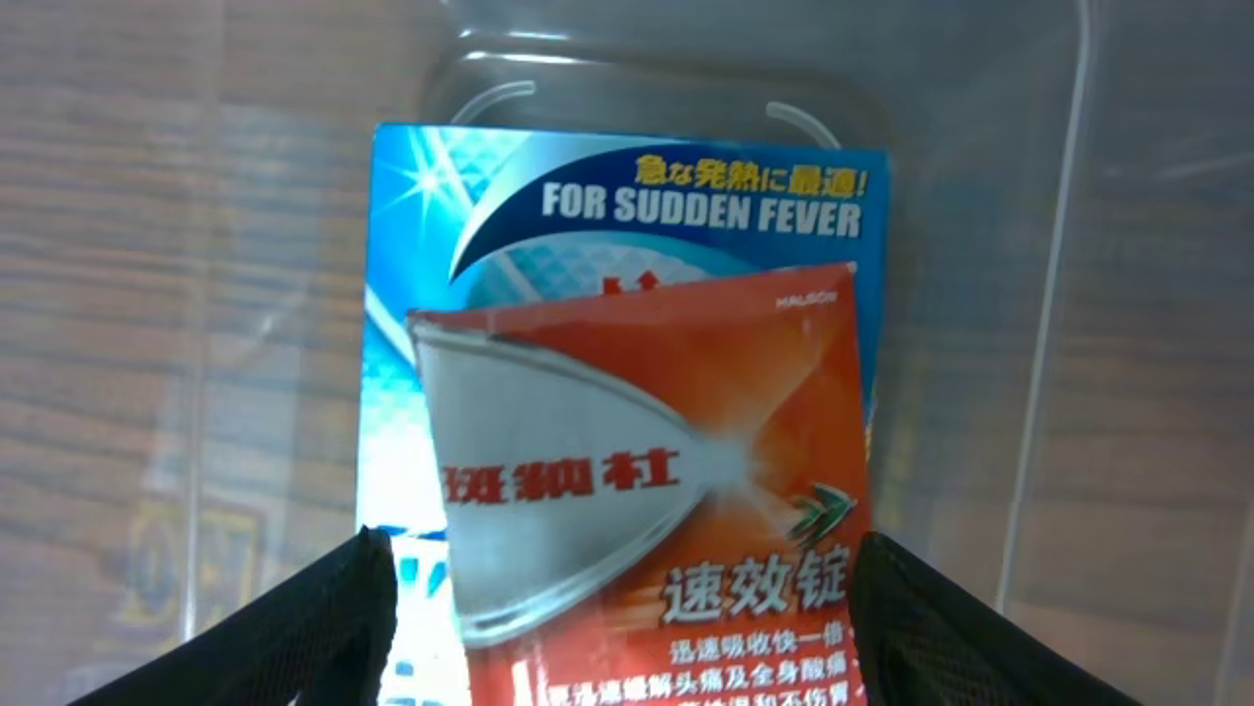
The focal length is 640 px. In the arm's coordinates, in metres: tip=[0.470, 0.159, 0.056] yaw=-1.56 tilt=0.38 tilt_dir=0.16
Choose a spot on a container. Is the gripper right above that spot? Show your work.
Container: at (1055, 110)
Where the gripper would land: (623, 559)
Error right in the image ~ 0.098 m
Error up in the image ~ 0.088 m
Image right, in the arm's axes = (cos(yaw), sin(yaw)) = (cos(-1.56), sin(-1.56)) = (0.011, -1.000)
Image up, in the arm's axes = (-sin(yaw), cos(yaw)) = (1.000, 0.011)
Move = error right * image right + error up * image up = 0.098 * (0.011, -1.000) + 0.088 * (1.000, 0.011) = (0.089, -0.097) m
Goal = tip + move = (0.470, 0.159) + (0.089, -0.097) = (0.559, 0.062) m
Length of the move = sqrt(0.089**2 + (-0.097)**2) = 0.132 m
Lined up (within 0.02 m)? 0.132 >= 0.02, so no
